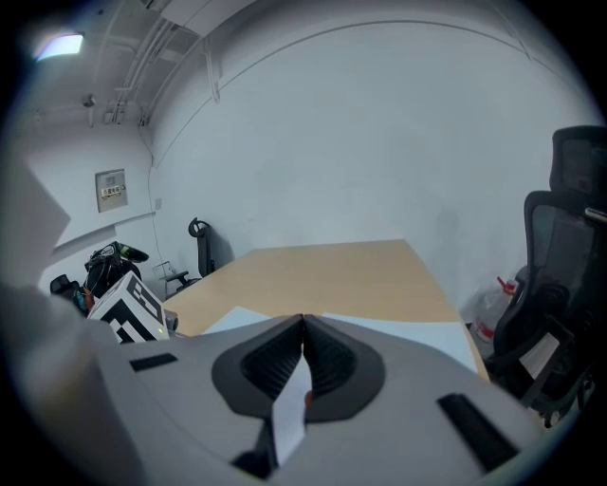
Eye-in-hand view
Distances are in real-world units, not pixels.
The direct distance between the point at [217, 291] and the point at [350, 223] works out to 73.7 cm.
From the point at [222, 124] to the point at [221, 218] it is 76.5 cm.
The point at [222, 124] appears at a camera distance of 82.3 cm.
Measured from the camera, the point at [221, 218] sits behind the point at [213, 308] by 70.0 cm.
